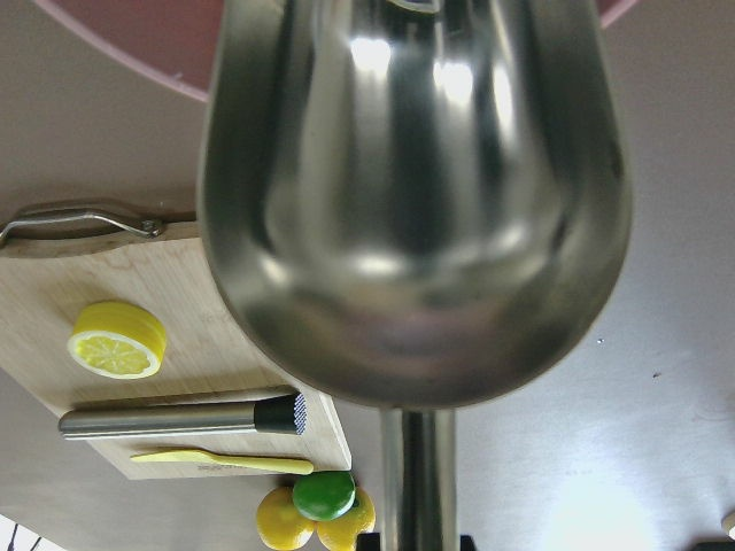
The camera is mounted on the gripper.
Input: I'm wondering how far the surface at (603,478) is from the surface at (541,115). A rough figure will do. Say it as you would aloud.
Output: fifty-seven centimetres
Input: I need the actual distance from the surface at (597,72) to the surface at (447,320), not the on-screen one. A rough figure will do. Say it as you would aloud.
Output: eight centimetres
Input: Could you check if the surface at (404,348) is closer to the camera than 6 centimetres?
Output: no
Input: Depth estimate for the surface at (541,115), please. A rough figure will do. Say it as you would aloud.
Output: twelve centimetres
Input: Let me know the depth of the surface at (603,478). A rough figure will do. Say it as you would aloud.
Output: fifty-eight centimetres
Input: How far does the camera sit from the surface at (447,320)? A rough figure will do. Say it as you would aloud.
Output: twelve centimetres
